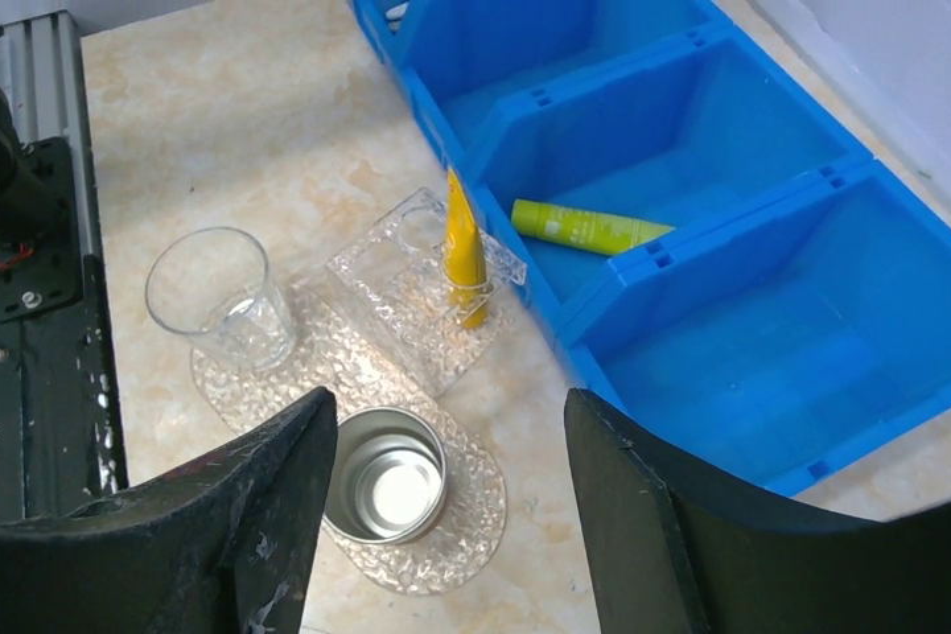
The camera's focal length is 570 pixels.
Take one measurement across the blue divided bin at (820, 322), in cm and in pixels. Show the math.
Real span: about 15.0 cm
Edges: (736, 222), (862, 454)
Span in pixels = sqrt((862 - 736)^2 + (454 - 222)^2) = 264 px
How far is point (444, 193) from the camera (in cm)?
51.5
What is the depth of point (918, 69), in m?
0.512
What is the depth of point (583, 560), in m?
0.378
